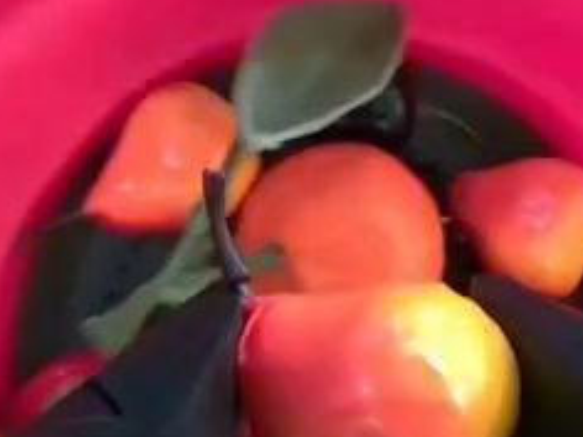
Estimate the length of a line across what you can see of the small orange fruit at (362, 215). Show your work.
Actual size: about 3.9 cm
Endpoints: (240, 220), (437, 213)
Size in pixels = sqrt((437 - 240)^2 + (220 - 213)^2) = 197 px
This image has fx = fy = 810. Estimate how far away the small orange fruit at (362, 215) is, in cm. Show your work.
Distance from the camera = focal length * actual size / size in pixels = 810 * 3.9 / 197 = 16.0 cm
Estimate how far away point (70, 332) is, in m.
0.17
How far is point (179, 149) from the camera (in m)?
0.16
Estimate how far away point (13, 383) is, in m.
0.16
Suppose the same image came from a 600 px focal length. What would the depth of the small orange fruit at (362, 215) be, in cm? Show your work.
Distance from the camera = focal length * actual size / size in pixels = 600 * 3.9 / 197 = 11.9 cm
